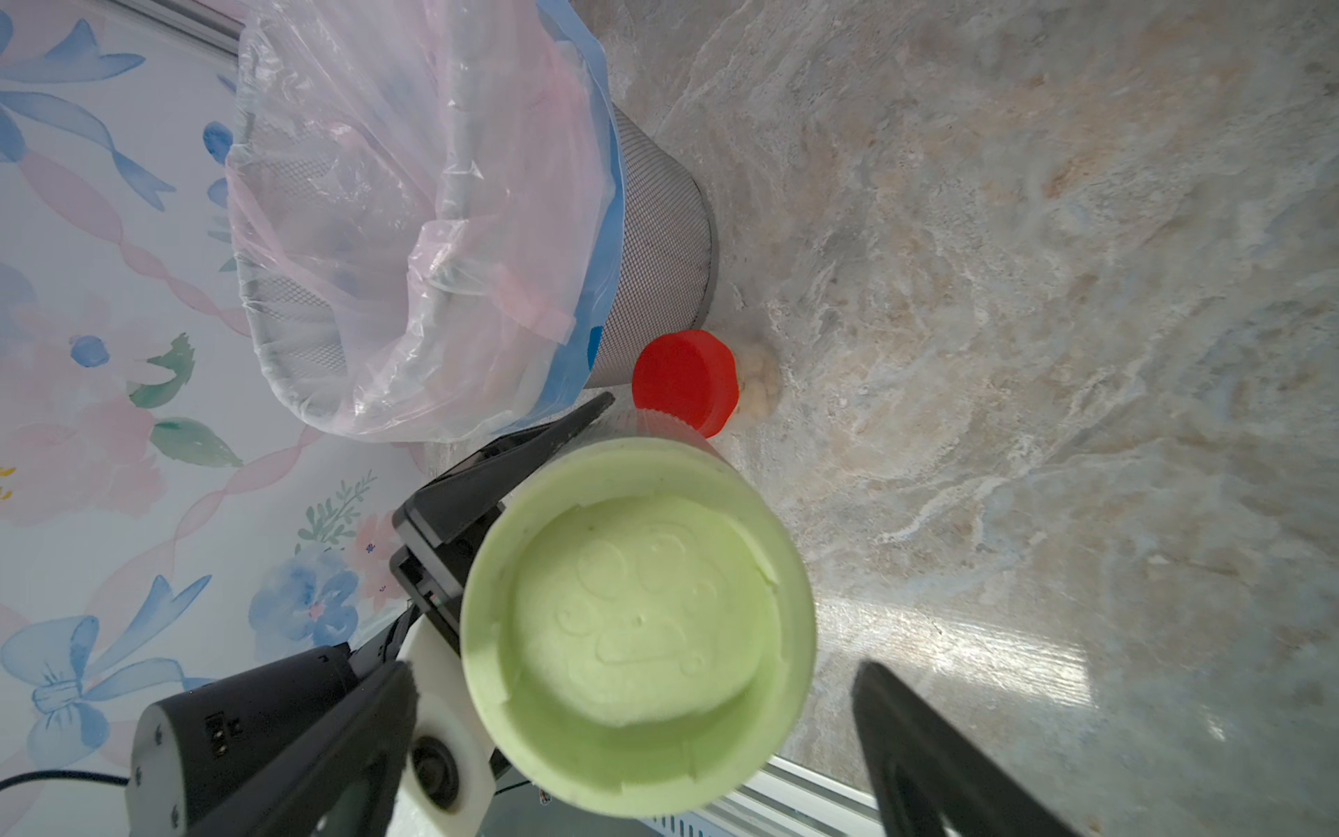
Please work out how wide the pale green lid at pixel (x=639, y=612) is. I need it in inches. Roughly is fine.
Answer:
approx. 3 in
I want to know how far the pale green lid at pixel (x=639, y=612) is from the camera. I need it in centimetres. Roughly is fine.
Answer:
approx. 10 cm
